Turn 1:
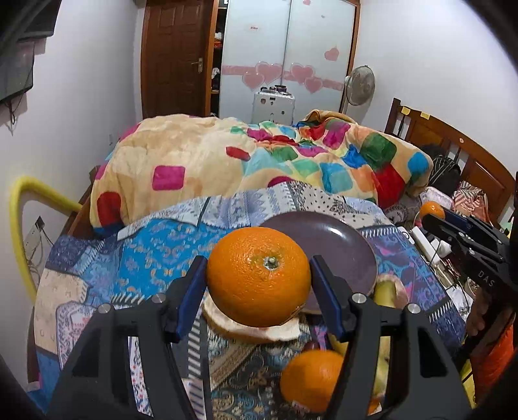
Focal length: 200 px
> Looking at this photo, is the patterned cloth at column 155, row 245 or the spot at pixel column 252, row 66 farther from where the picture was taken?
the spot at pixel column 252, row 66
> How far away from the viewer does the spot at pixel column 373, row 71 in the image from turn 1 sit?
about 138.2cm
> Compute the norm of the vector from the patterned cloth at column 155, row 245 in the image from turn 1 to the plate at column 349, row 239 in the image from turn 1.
about 31.7cm
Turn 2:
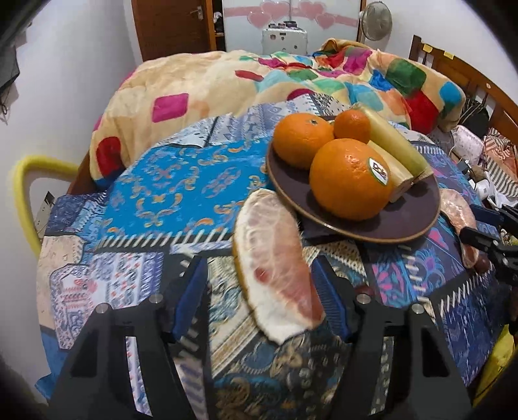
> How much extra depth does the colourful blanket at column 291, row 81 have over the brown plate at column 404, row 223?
about 23.1cm
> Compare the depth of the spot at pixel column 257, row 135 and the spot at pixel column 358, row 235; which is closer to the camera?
the spot at pixel column 358, row 235
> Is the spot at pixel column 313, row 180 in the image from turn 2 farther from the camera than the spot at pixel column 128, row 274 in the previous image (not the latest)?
no
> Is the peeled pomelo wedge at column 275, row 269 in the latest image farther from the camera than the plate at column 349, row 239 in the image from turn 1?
no
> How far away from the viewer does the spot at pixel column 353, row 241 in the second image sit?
about 14.6cm
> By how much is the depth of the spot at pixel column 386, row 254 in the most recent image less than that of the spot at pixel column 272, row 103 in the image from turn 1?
138.0cm
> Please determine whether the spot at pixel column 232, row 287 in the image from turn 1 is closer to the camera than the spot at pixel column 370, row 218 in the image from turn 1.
yes
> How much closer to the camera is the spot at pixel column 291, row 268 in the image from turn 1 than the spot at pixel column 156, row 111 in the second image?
28.0cm
